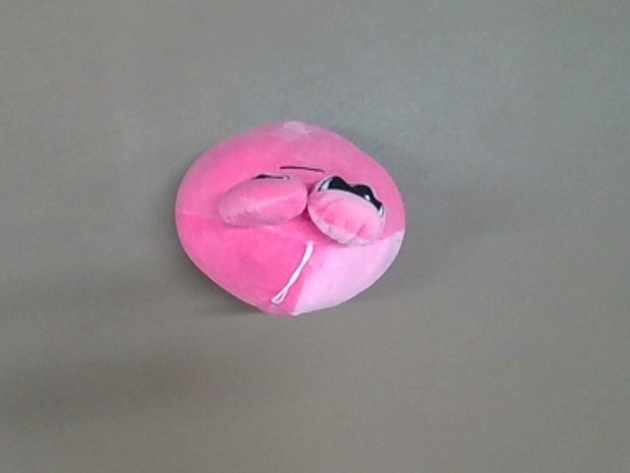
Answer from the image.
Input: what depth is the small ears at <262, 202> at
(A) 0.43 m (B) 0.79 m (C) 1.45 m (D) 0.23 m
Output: (A)
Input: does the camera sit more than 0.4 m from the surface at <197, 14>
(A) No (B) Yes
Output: (B)
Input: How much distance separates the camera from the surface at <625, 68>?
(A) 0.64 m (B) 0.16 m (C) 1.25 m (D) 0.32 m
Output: (A)
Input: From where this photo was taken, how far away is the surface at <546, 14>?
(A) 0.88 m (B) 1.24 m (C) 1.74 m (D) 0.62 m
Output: (D)
